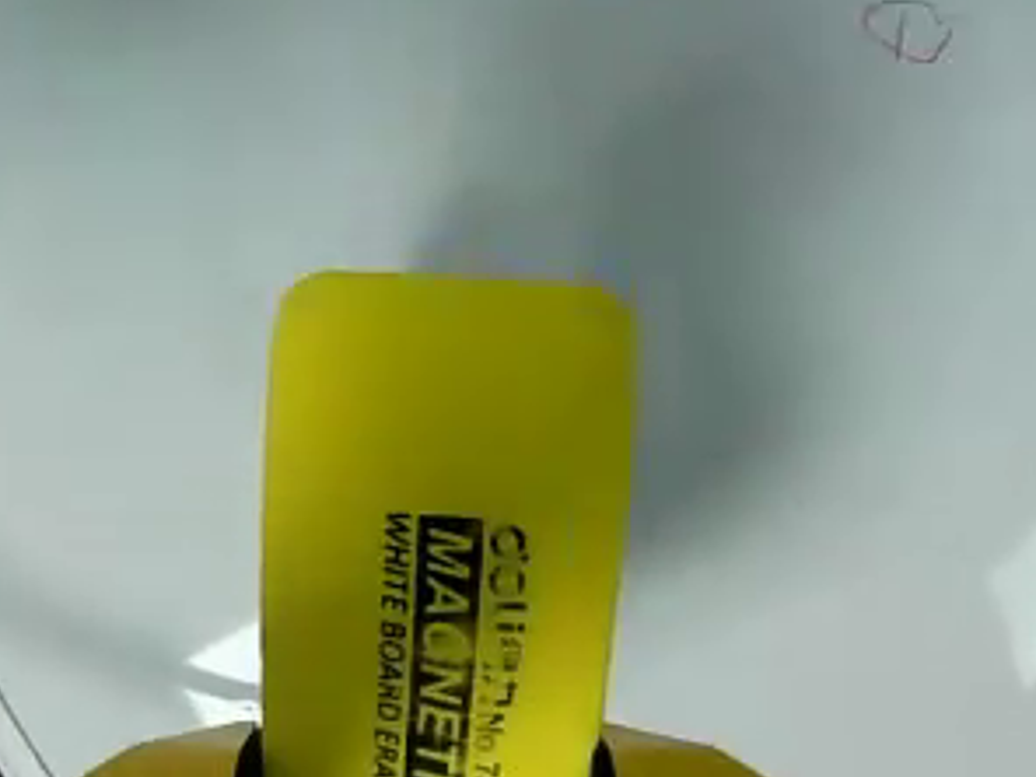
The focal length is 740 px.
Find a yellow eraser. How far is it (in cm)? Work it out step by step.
Location: (449, 414)
Opposite edges: (265, 621), (611, 636)
Apparent span = √((611 - 265)² + (636 - 621)²) = 346 px
Real span ≈ 4.3 cm
Depth = focal length × real span / apparent span = 740 × 4.3 / 346 = 9.2 cm
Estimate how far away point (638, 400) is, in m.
0.17
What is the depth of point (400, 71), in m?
0.18
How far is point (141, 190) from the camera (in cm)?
17.8
